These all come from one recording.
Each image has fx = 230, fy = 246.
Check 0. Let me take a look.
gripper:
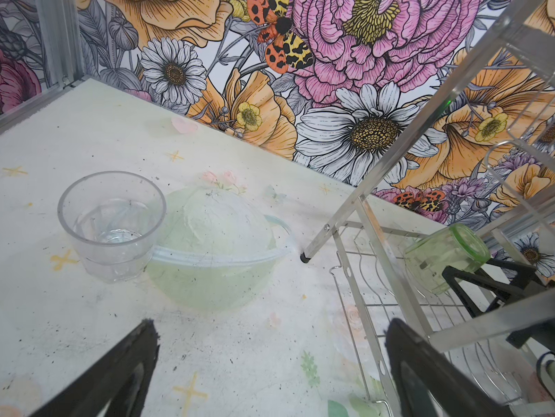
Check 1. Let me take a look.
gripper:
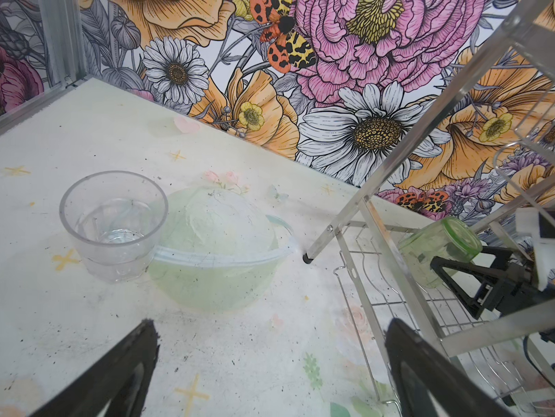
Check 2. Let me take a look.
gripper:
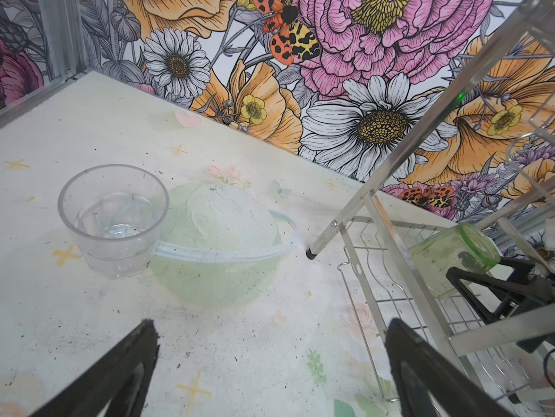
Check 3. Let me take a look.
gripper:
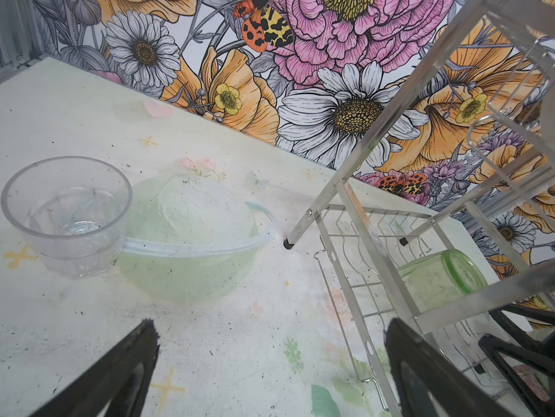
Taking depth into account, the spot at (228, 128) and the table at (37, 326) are 44 cm apart.
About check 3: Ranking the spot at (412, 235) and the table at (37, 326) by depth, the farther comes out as the spot at (412, 235).
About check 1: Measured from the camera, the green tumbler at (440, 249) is 35 cm away.
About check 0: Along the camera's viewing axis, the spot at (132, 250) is 21 cm out.
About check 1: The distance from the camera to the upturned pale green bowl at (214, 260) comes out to 32 cm.
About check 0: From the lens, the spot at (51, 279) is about 23 cm away.
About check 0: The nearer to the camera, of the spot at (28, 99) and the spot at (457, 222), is the spot at (28, 99).
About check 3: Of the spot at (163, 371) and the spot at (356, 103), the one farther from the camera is the spot at (356, 103).
